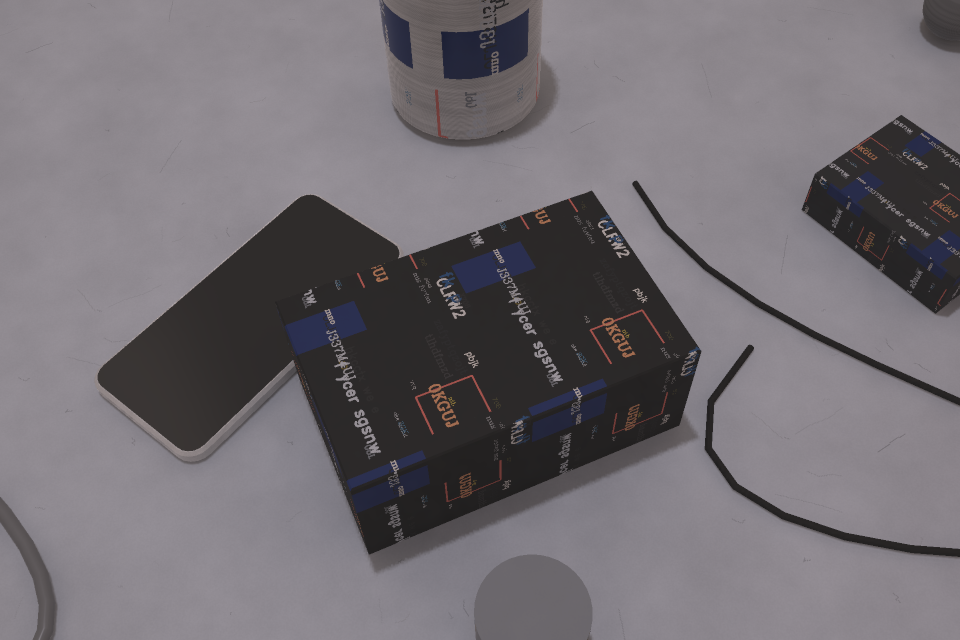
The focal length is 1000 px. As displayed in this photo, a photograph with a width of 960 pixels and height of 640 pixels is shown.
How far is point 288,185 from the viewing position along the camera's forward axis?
55.8 cm

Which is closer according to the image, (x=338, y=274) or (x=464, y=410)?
(x=464, y=410)

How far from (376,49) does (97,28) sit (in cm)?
18.1

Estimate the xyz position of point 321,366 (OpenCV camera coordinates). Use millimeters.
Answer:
(-65, 19, 412)

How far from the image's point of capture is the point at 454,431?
394mm

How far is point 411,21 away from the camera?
509 millimetres

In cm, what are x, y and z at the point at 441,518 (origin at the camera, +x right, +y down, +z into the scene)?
(-1.7, 8.6, 43.5)

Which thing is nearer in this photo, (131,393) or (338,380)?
(338,380)

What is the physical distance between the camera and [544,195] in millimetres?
550

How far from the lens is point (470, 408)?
40.0 cm

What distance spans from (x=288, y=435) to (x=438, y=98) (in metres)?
0.202

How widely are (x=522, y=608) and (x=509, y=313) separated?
121 millimetres

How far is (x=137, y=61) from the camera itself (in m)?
0.620

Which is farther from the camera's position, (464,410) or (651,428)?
(651,428)

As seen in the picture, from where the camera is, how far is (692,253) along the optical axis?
0.521 meters

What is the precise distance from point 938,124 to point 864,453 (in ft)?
0.747

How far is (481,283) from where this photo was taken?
1.428ft

